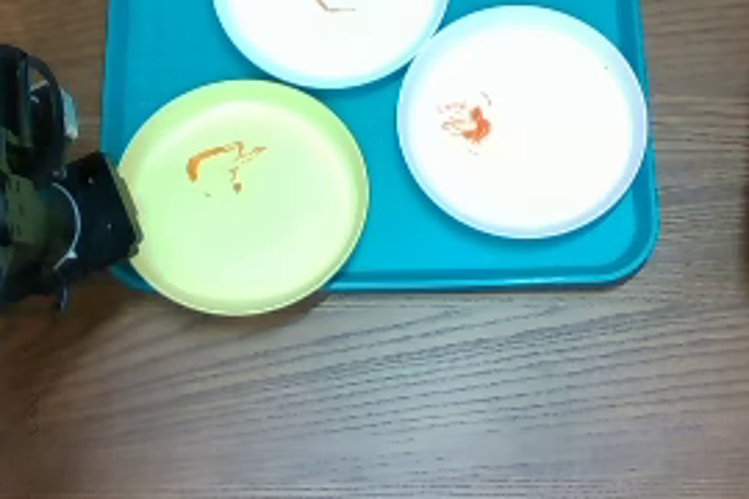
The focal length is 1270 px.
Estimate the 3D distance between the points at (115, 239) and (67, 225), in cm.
3.6
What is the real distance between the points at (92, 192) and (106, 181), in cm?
1.1
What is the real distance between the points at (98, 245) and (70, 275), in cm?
2.6
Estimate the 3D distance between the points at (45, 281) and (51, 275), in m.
0.008
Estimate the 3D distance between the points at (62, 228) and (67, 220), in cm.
1.0
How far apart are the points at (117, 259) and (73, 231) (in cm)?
4.7
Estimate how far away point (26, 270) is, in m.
0.753
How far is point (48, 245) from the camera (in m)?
0.746
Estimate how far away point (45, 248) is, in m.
0.744
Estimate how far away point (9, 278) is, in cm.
80.4
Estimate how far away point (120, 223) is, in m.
0.791
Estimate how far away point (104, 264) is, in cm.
81.2
